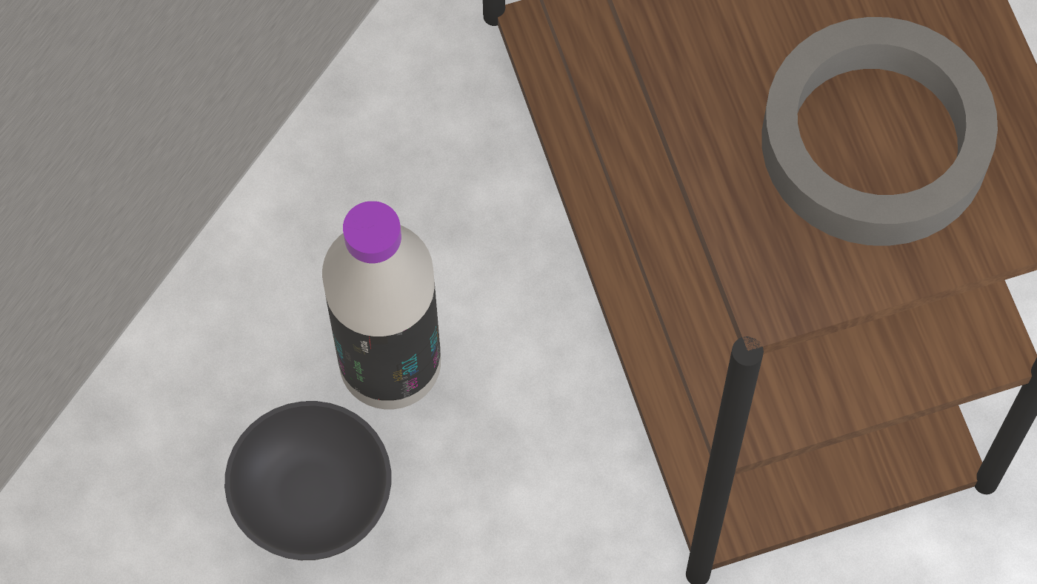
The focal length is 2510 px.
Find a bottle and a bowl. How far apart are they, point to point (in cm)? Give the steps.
Bottle: pixel (382, 308), depth ~ 134.4 cm
Bowl: pixel (307, 480), depth ~ 145.4 cm
Offset in the image plane ~ 11.2 cm
Depth offset = 145.4 - 134.4 = 11.0 cm
Total distance = sqrt(offset in the image plane**2 + depth offset**2) = sqrt(11.2**2 + 11.0**2) = 15.7 cm
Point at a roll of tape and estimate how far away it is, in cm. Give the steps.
Position in the image: (904, 58)
Opposite edges: (769, 93), (987, 169)
Apparent span = sqrt((987 - 769)**2 + (169 - 93)**2) = 231 px
True span ~ 10.3 cm
Depth = focal length * true span / apparent span = 2510 * 10.3 / 231 = 111.9 cm
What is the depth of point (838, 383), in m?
1.29
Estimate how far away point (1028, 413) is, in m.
1.33
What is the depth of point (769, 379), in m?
1.29
